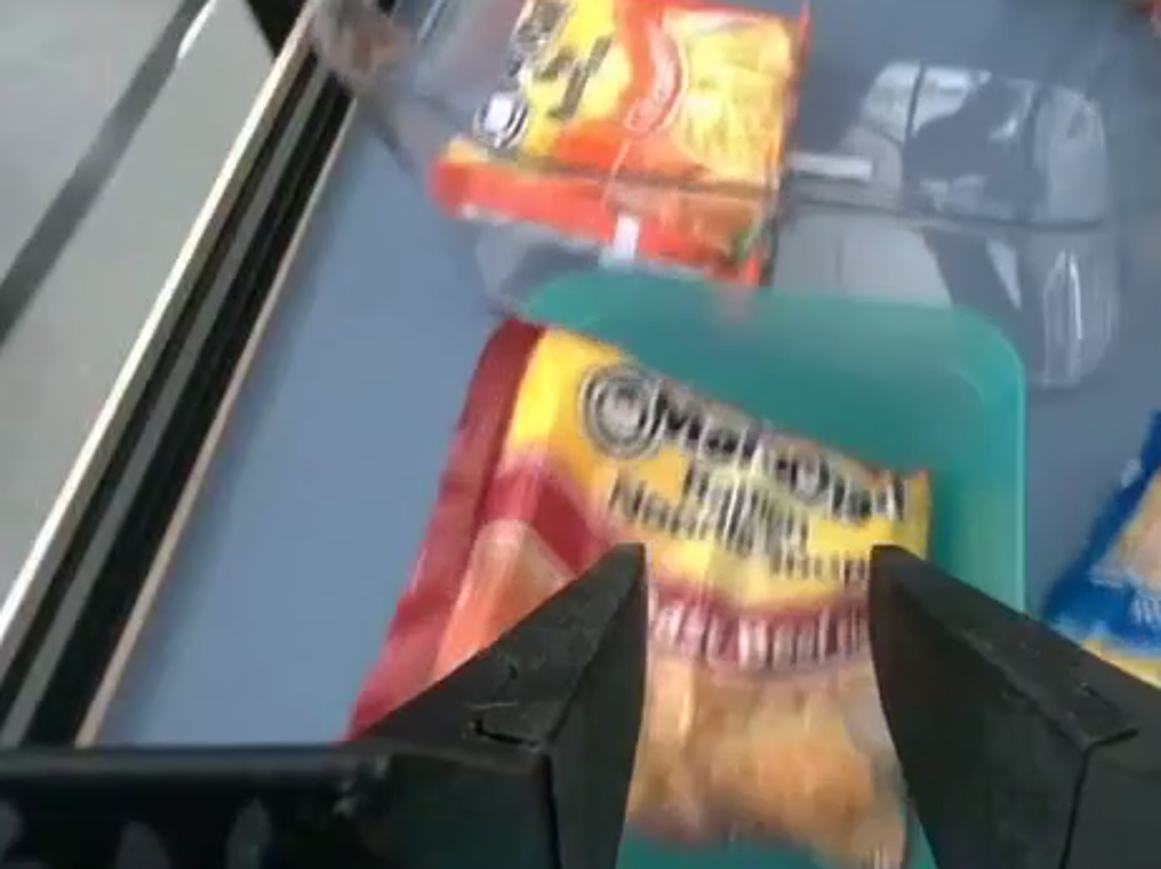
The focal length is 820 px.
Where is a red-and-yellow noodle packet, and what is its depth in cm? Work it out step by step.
Location: (619, 151)
Endpoints: (494, 93), (782, 152)
Size in the image = √((782 - 494)² + (152 - 93)²) = 294 px
Real size ≈ 9.5 cm
Depth = focal length × real size / size in the image = 820 × 9.5 / 294 = 26.5 cm
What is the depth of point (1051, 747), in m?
0.06
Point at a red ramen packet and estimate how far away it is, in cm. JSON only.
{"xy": [604, 458], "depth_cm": 18.7}
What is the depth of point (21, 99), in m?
1.63
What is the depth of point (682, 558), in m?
0.19
